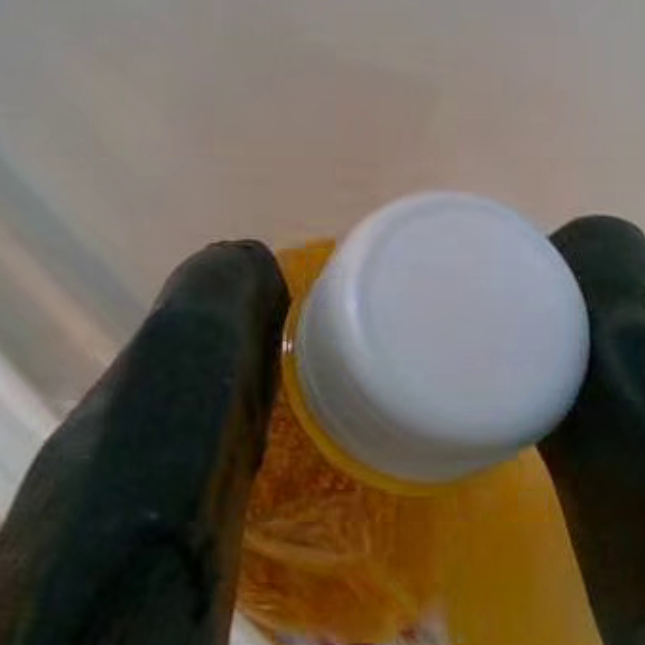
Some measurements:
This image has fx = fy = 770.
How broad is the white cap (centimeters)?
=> 3
